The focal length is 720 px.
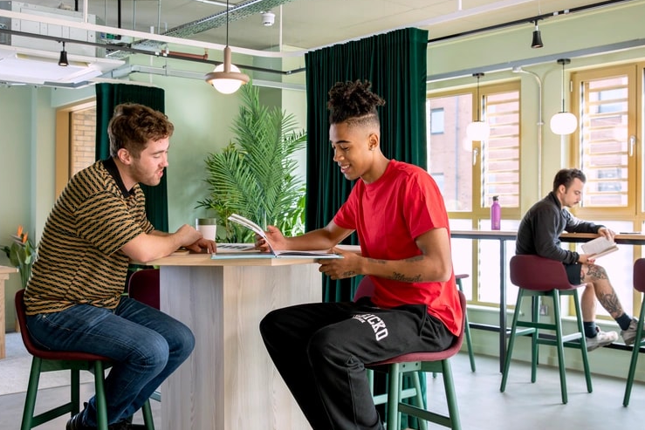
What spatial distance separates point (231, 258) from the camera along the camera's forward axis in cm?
245

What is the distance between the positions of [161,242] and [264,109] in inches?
177

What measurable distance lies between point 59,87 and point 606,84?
517 cm

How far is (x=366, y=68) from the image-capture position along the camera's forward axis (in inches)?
168

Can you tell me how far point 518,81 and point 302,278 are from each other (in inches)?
169

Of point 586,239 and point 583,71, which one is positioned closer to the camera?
point 586,239

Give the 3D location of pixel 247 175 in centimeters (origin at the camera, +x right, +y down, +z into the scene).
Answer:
(-72, -37, 687)

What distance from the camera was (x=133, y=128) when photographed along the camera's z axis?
2.55m

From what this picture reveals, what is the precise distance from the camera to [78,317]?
2374mm

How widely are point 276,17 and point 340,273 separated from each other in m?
4.32

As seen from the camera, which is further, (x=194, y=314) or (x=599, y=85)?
(x=599, y=85)

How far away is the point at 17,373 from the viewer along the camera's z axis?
5684 mm

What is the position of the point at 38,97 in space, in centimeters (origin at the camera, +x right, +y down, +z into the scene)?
(-330, -137, 825)

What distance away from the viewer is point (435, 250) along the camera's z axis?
237cm

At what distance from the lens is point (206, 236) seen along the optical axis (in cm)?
289

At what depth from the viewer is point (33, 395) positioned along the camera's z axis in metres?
2.45

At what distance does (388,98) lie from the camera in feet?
13.5

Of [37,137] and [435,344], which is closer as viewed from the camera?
[435,344]

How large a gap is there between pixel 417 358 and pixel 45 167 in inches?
274

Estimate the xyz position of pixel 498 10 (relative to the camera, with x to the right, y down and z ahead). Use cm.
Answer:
(148, -172, 620)

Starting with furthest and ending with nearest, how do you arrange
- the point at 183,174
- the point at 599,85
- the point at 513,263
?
the point at 183,174, the point at 599,85, the point at 513,263

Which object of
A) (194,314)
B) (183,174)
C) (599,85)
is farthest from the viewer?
(183,174)

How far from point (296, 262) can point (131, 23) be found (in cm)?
480
